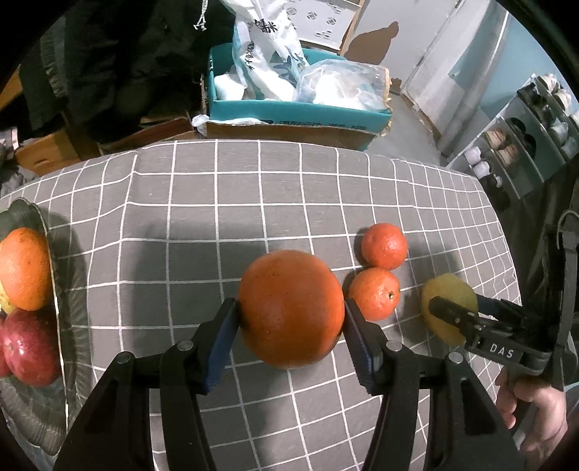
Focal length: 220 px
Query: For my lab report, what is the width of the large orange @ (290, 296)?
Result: Roughly 1.9 inches
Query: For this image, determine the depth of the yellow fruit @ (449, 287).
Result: Roughly 7.0 inches
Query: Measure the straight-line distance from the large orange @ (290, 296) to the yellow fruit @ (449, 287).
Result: Roughly 7.3 inches
